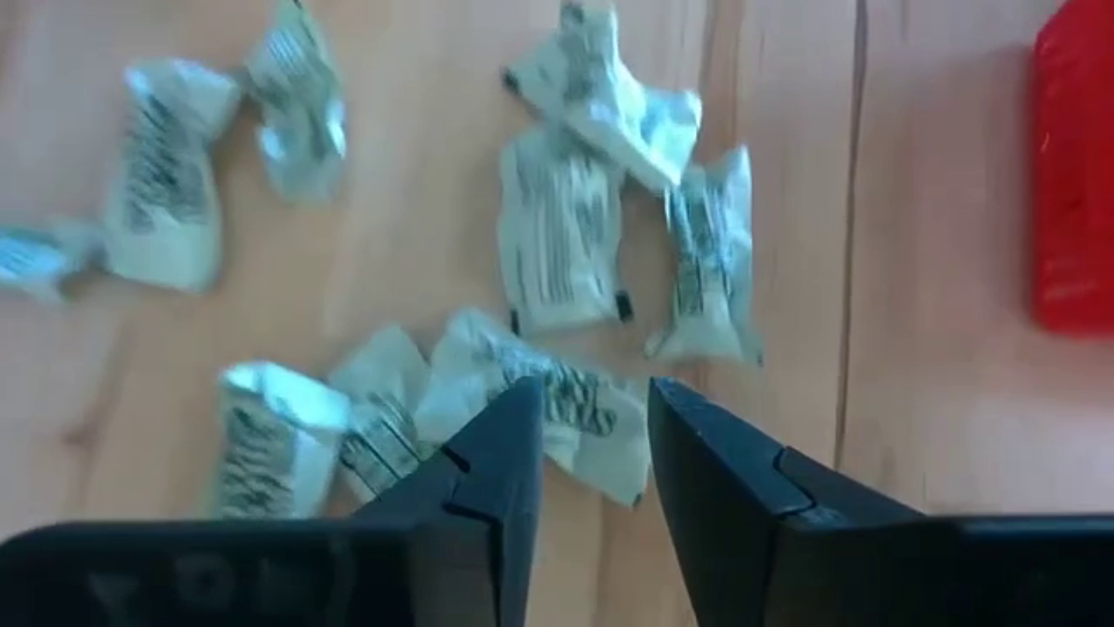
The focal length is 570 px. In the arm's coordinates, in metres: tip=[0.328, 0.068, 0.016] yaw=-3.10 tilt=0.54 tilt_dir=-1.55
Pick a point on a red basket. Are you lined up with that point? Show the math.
Red basket: at (1073, 54)
Spot straight below the gripper: (597, 408)
Offset right in the image ≈ 0.123 m
Offset up in the image ≈ 0.090 m
Image right, in the arm's axes = (cos(yaw), sin(yaw)) = (cos(-3.10), sin(-3.10)) = (-0.999, -0.042)
Image up, in the arm's axes = (-sin(yaw), cos(yaw)) = (0.042, -0.999)
Move = offset right × image right + offset up × image up = 0.123 × (-0.999, -0.042) + 0.090 × (0.042, -0.999) = (-0.119, -0.095) m
Target = tip + move = (0.328, 0.068) + (-0.119, -0.095) = (0.209, -0.027) m
Length of the move = √((-0.119)² + (-0.095)²) = 0.152 m
Lined up (within 0.02 m)? 0.152 ≥ 0.02, so no
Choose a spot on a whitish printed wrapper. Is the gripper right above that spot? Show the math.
Whitish printed wrapper: at (284, 411)
Spot straight below the gripper: (597, 408)
Offset right in the image ≈ -0.067 m
Offset up in the image ≈ -0.001 m
Image right, in the arm's axes = (cos(yaw), sin(yaw)) = (cos(-3.10), sin(-3.10)) = (-0.999, -0.042)
Image up, in the arm's axes = (-sin(yaw), cos(yaw)) = (0.042, -0.999)
Move = offset right × image right + offset up × image up = -0.067 × (-0.999, -0.042) + (-0.001) × (0.042, -0.999) = (0.067, 0.004) m
Target = tip + move = (0.328, 0.068) + (0.067, 0.004) = (0.395, 0.072) m
Length of the move = √(0.067² + 0.004²) = 0.067 m
Lined up (within 0.02 m)? 0.067 ≥ 0.02, so no
